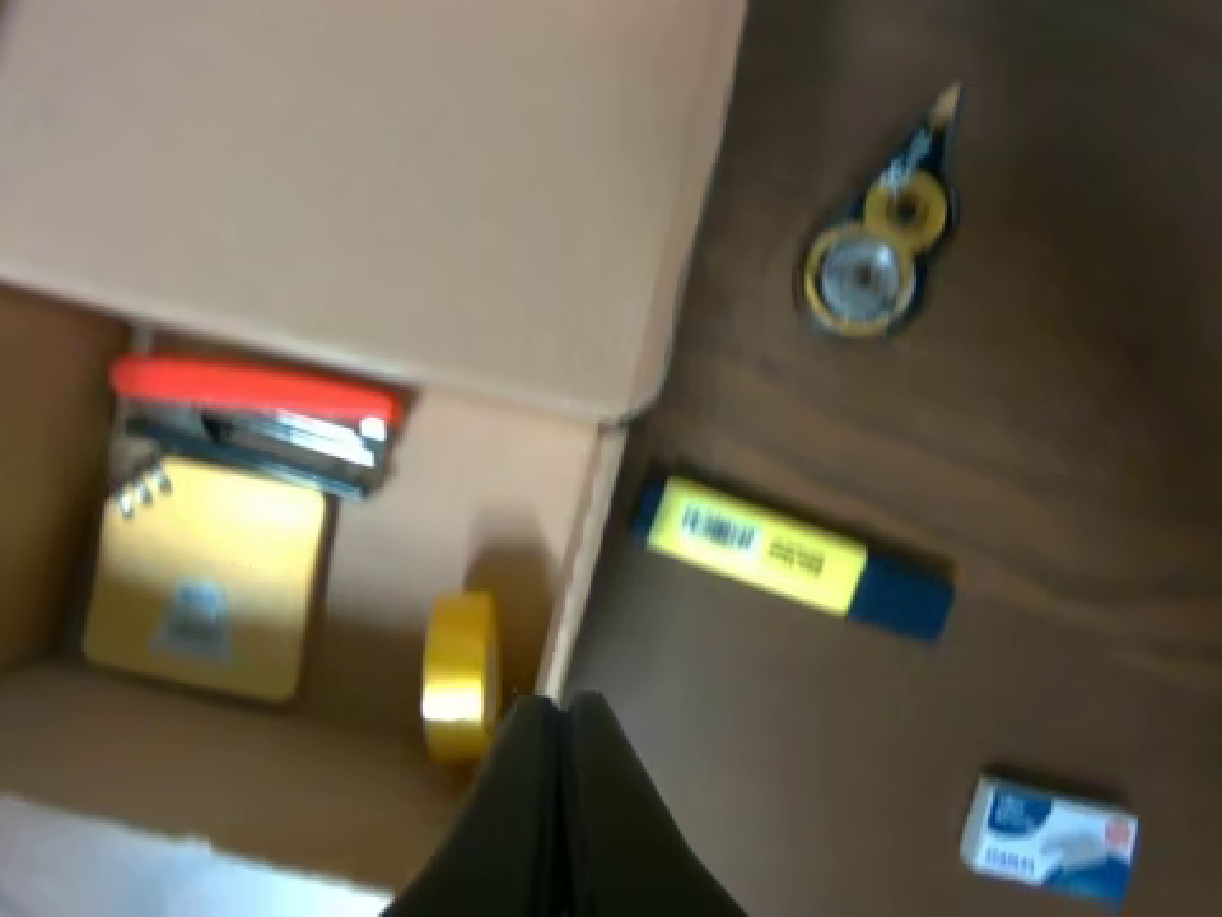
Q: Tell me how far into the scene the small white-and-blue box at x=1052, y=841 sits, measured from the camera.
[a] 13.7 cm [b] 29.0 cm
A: [b] 29.0 cm
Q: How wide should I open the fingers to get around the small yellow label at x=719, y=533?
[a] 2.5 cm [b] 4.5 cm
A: [a] 2.5 cm
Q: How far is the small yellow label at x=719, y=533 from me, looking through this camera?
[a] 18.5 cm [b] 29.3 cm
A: [b] 29.3 cm
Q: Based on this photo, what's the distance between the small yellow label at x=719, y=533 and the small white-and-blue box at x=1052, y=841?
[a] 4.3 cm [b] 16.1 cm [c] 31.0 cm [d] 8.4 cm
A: [b] 16.1 cm
